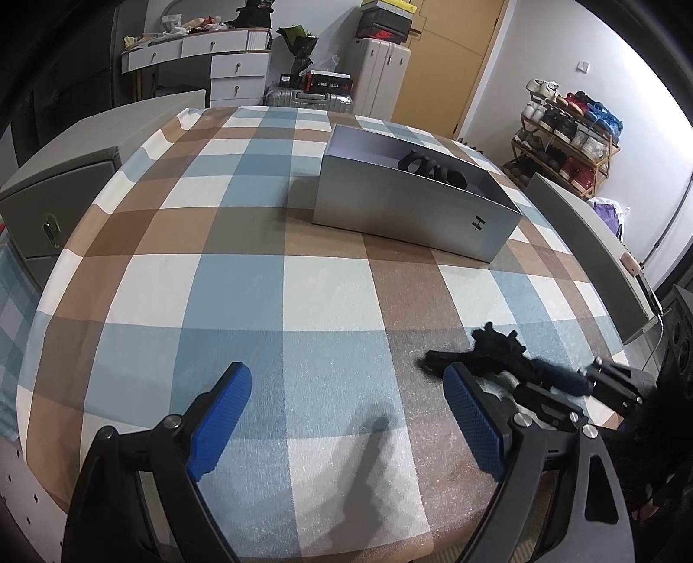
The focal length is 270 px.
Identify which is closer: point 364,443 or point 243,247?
point 364,443

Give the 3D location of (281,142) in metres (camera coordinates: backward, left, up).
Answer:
(-0.328, 0.094, 0.219)

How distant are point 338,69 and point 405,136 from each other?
170.3 cm

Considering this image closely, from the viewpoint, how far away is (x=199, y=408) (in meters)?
0.075

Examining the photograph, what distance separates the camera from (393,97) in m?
1.334

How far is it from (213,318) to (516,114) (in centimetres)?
240.8

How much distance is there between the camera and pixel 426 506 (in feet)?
0.337

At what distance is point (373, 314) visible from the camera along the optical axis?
0.175 metres

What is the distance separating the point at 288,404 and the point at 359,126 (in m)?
0.508

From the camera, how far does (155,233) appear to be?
0.179m

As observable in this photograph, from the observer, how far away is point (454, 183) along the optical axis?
10.09 inches

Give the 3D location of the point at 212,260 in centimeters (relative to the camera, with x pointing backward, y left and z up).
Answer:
(-17.5, 9.7, 2.5)

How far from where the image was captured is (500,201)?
0.230m

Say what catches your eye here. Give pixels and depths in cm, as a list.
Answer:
- silver box (407, 217): 21.0 cm

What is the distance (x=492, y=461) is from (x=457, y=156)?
0.564 metres

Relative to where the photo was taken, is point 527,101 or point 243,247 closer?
point 243,247

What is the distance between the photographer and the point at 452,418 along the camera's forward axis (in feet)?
0.456

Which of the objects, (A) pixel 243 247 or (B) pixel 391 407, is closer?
(B) pixel 391 407
